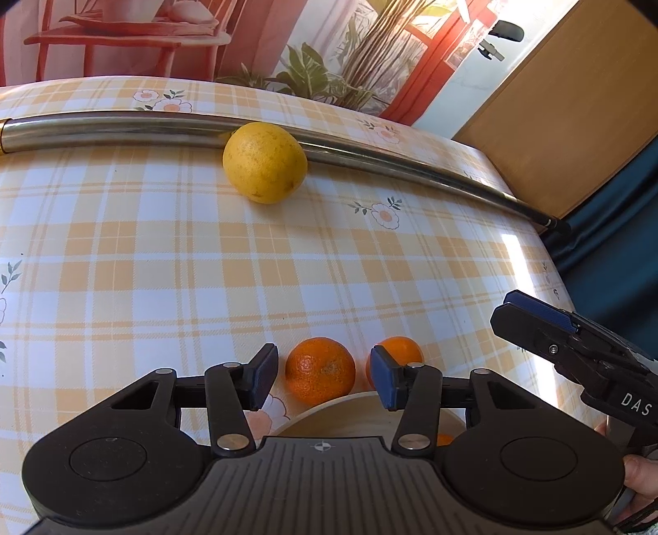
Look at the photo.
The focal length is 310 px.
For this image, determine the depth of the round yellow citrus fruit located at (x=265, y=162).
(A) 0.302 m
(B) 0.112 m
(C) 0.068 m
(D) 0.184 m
D
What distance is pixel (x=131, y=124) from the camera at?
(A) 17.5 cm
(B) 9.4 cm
A
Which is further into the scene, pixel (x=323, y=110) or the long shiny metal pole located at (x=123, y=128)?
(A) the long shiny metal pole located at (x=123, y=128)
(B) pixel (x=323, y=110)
B
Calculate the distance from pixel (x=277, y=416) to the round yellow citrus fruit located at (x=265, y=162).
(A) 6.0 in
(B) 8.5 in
A
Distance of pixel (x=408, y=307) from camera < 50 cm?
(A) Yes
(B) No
A
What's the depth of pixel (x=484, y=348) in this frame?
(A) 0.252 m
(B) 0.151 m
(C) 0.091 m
A
